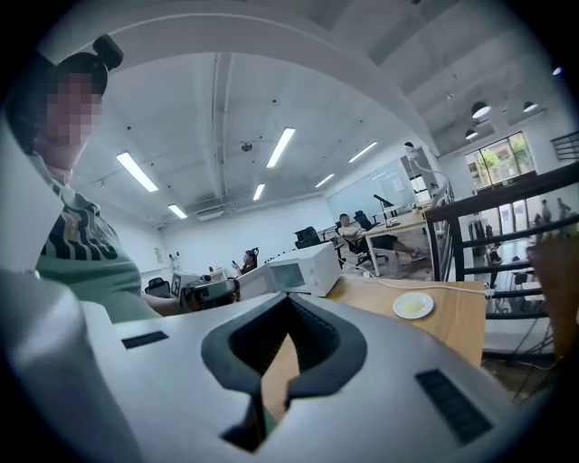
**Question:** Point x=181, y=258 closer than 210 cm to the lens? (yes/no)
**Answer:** no

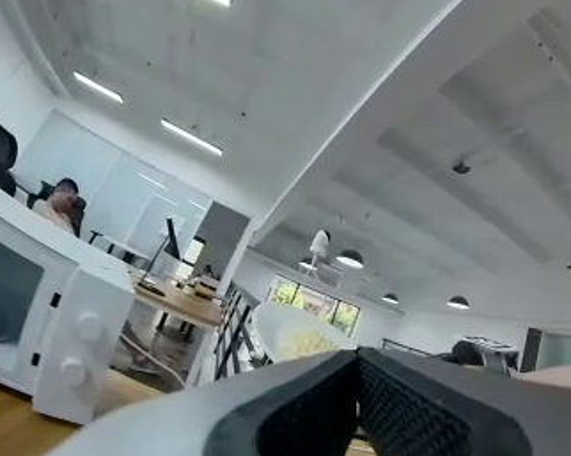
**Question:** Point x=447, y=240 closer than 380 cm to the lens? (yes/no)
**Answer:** no

